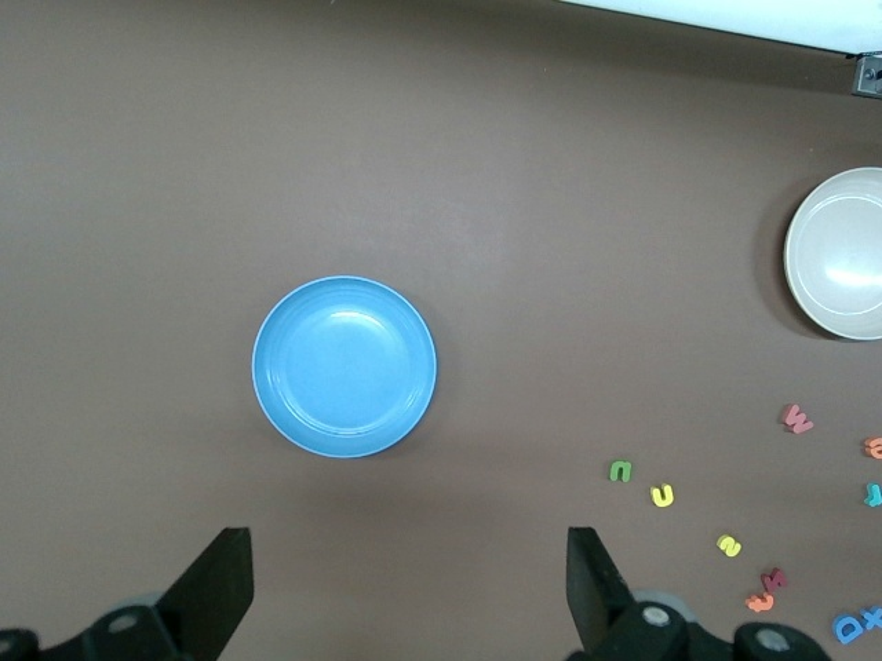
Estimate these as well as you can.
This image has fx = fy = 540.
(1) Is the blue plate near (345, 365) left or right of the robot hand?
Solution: Left
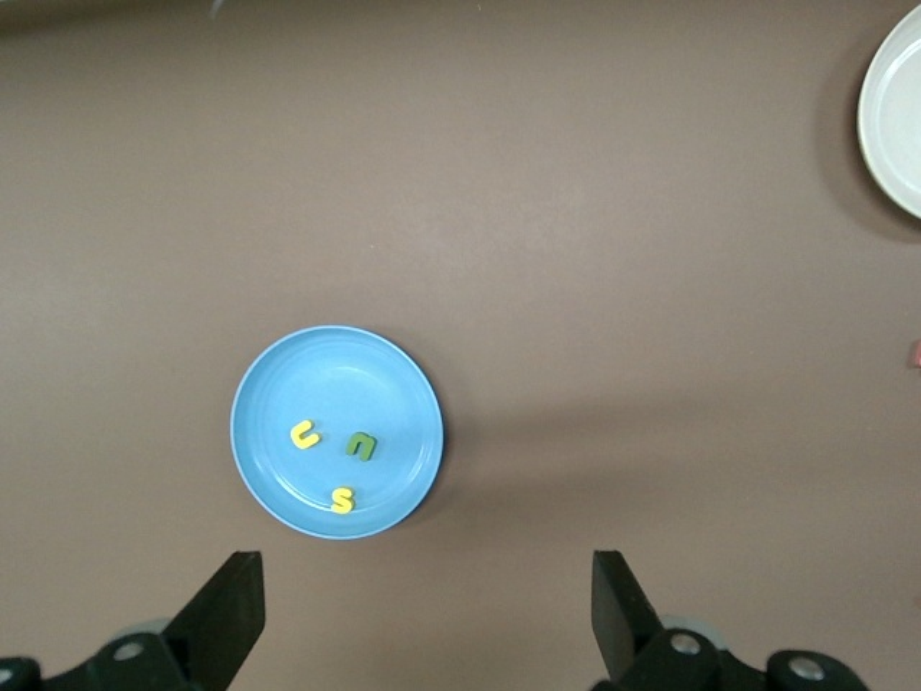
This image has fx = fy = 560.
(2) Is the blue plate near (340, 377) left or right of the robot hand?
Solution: Left
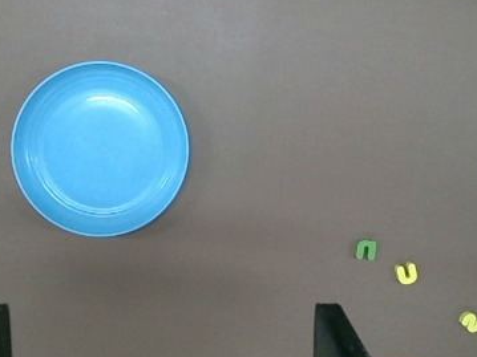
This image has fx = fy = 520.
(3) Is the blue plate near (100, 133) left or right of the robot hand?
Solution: Left
